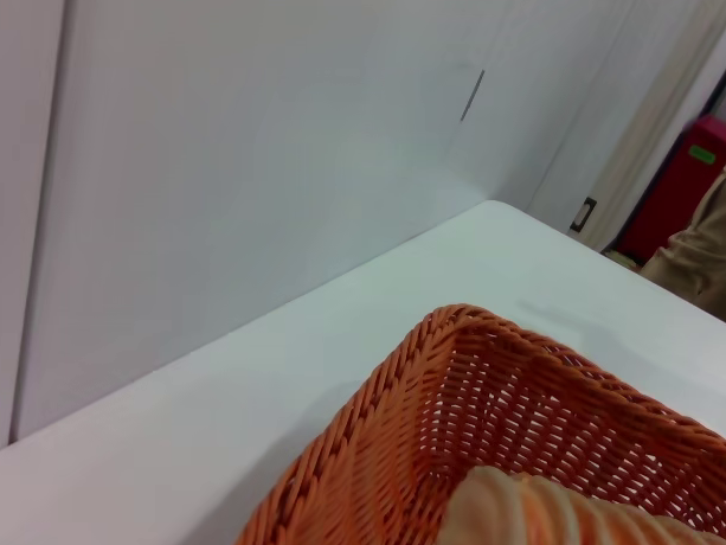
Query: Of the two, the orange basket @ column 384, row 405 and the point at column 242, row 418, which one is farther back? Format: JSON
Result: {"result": "point at column 242, row 418"}
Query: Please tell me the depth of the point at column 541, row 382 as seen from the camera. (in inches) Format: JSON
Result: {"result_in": 14.7}
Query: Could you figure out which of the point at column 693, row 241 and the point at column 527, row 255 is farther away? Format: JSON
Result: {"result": "point at column 693, row 241"}
